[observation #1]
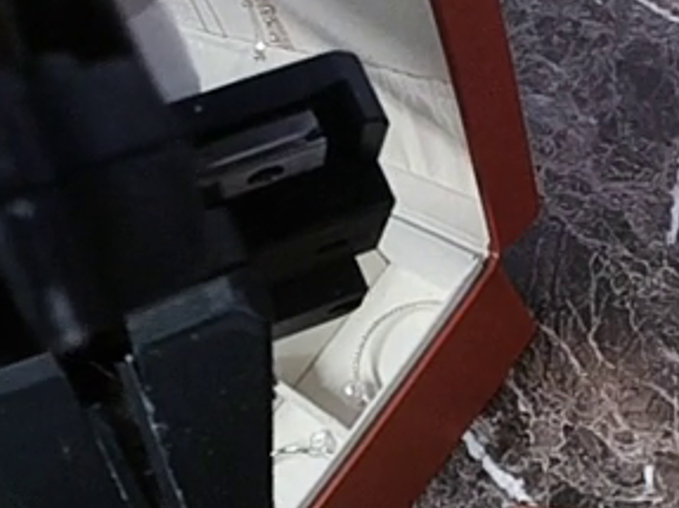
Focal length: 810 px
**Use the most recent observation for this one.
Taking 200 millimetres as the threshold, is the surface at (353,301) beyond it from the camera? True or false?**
False.

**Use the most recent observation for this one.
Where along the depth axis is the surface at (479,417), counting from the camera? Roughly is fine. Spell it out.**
Three hundred thirty-four millimetres.

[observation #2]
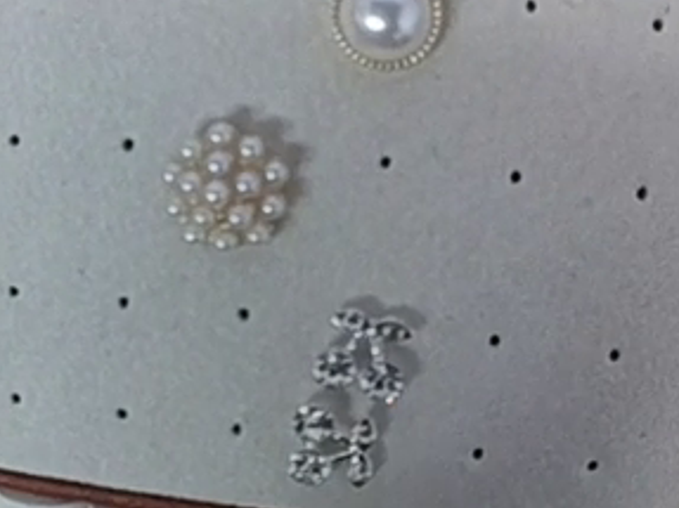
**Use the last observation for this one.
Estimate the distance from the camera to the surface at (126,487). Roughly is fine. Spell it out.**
Ninety-seven millimetres.

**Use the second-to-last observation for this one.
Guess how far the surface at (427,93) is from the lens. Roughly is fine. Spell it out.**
Two hundred eighty-eight millimetres.

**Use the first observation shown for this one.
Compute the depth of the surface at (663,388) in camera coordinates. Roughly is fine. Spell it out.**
Three hundred two millimetres.

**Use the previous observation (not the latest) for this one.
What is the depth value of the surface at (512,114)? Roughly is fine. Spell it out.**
Two hundred seventy-six millimetres.

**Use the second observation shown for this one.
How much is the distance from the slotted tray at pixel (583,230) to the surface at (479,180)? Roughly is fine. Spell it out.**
Thirteen millimetres.

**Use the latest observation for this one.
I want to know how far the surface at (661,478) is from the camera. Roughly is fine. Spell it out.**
Ninety-two millimetres.

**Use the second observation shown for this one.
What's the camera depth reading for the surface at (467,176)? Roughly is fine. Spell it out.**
Eighty-eight millimetres.

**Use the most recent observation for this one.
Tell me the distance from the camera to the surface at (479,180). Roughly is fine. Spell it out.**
Eighty-seven millimetres.

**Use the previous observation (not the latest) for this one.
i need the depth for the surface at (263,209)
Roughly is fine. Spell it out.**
One hundred twenty-eight millimetres.

